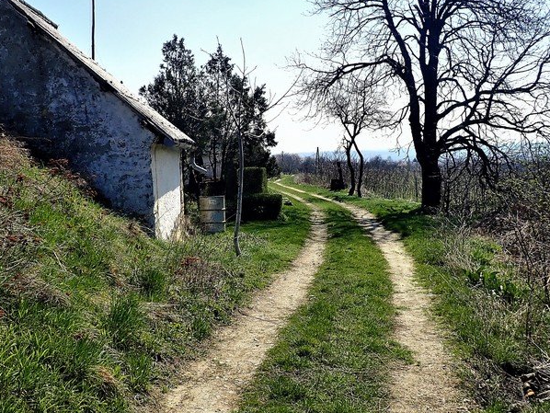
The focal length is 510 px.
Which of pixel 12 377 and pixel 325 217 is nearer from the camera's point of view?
pixel 12 377

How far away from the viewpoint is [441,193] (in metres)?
24.1

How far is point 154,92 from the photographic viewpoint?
30147 millimetres

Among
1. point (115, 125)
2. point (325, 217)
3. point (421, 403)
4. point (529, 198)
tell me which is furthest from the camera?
point (325, 217)

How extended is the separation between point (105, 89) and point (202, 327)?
6.21 m

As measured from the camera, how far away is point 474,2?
21.3 metres

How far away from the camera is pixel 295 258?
13.8 meters

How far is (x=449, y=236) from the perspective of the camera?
13636 millimetres

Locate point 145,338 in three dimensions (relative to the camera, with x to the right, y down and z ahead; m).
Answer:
(-1.58, 1.60, 6.20)

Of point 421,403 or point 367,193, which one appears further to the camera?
point 367,193

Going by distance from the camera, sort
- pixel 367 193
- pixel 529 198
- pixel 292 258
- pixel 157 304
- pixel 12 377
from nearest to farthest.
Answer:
pixel 12 377
pixel 157 304
pixel 529 198
pixel 292 258
pixel 367 193

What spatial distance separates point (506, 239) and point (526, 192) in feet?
6.50

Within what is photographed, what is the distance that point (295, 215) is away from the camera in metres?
22.2

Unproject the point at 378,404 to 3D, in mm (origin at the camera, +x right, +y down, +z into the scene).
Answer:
(1010, 1974, 5485)

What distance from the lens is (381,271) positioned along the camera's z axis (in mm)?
12025

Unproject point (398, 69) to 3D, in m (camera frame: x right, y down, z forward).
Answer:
(5.36, -6.07, 22.89)

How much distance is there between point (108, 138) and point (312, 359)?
6.94m

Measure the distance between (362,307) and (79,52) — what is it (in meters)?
10.3

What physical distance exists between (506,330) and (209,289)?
174 inches

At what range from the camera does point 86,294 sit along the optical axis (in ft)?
21.1

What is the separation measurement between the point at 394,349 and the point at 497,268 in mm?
4485

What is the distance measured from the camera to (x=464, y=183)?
69.3ft

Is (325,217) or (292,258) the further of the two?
(325,217)
